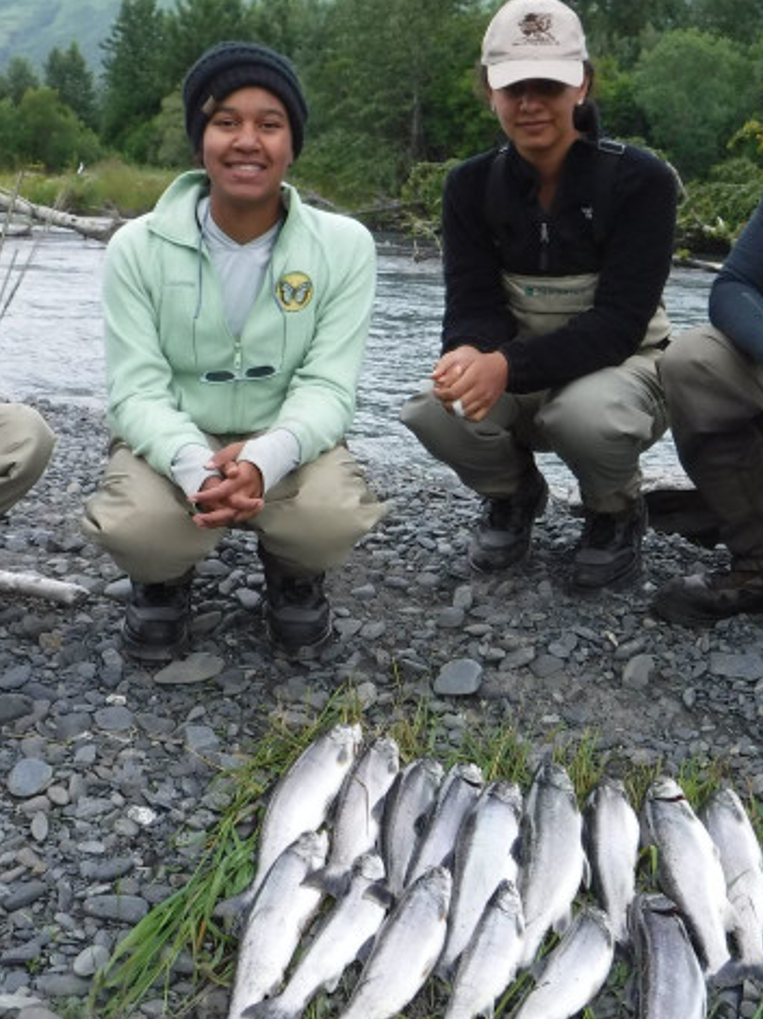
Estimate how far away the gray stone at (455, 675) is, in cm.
442.6
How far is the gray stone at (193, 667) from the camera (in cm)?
439.8
